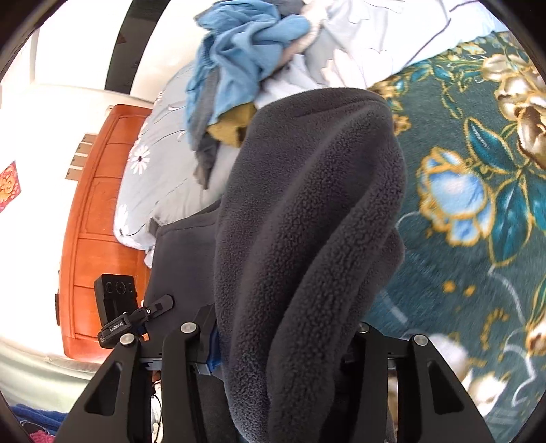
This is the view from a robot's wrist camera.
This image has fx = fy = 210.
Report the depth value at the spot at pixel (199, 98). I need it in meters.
That's 0.348 meters.
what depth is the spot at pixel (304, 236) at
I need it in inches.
The spot at pixel (304, 236) sits about 2.6 inches away.
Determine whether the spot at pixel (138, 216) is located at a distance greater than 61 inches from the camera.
nope
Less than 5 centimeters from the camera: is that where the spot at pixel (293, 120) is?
nope
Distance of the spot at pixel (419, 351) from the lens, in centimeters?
It's 5.7 centimeters away.
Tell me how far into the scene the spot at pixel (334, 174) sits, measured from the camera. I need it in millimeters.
64 millimeters, roughly.
